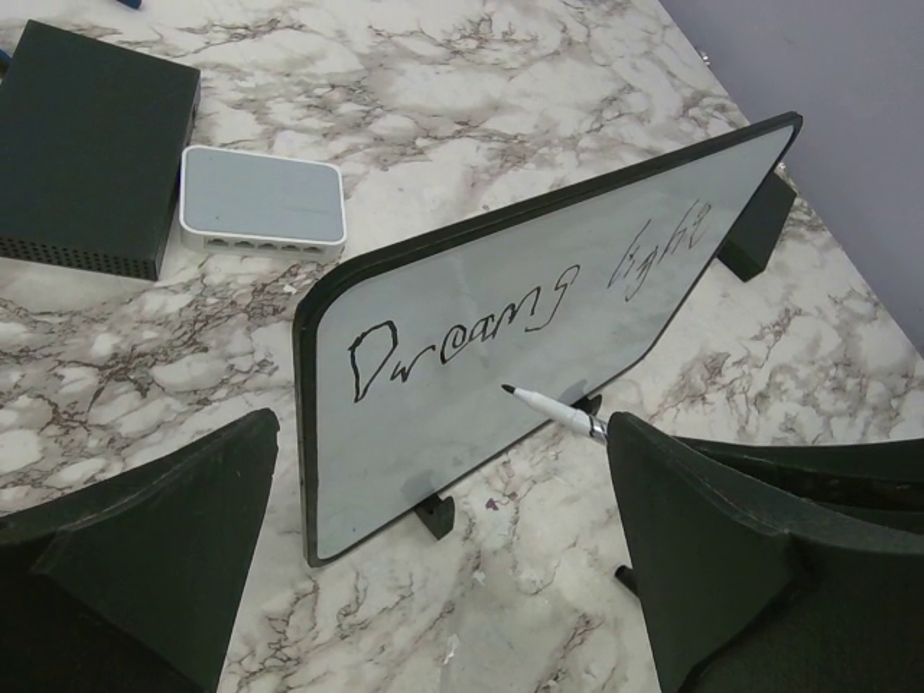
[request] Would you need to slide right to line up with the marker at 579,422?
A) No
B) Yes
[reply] B)
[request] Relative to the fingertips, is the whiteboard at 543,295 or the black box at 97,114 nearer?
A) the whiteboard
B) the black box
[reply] A)
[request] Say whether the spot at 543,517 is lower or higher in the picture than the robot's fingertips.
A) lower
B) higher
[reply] A)
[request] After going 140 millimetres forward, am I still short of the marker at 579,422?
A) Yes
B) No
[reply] B)
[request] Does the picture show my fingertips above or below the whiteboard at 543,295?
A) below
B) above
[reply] A)
